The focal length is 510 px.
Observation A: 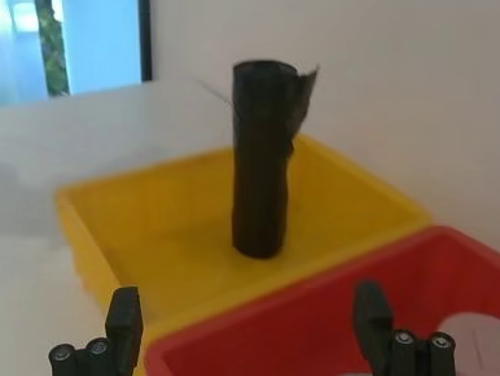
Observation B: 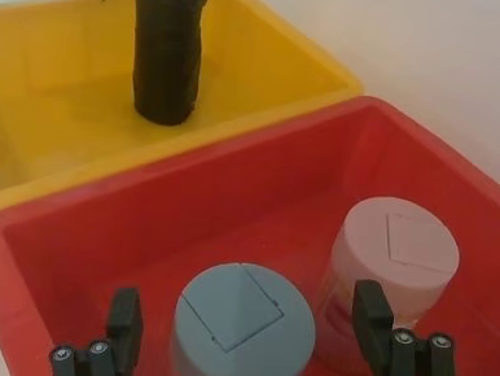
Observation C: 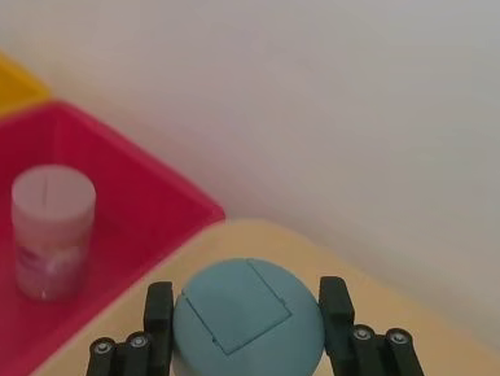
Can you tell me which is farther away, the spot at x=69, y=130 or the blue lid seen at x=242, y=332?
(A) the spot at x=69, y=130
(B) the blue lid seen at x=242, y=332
(A)
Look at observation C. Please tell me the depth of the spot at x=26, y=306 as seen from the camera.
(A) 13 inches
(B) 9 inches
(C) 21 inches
(A)
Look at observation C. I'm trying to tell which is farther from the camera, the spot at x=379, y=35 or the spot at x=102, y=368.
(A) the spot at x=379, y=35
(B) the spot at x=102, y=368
(A)
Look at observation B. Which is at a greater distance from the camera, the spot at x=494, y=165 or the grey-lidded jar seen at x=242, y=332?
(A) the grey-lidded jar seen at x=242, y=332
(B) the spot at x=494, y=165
(B)
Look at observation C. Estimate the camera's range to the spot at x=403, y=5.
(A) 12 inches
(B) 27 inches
(A)
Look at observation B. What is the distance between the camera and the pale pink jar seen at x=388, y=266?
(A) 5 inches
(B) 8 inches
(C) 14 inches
(B)
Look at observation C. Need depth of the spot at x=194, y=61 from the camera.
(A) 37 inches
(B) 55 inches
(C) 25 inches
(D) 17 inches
(D)
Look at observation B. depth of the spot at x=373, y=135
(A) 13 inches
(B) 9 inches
(A)
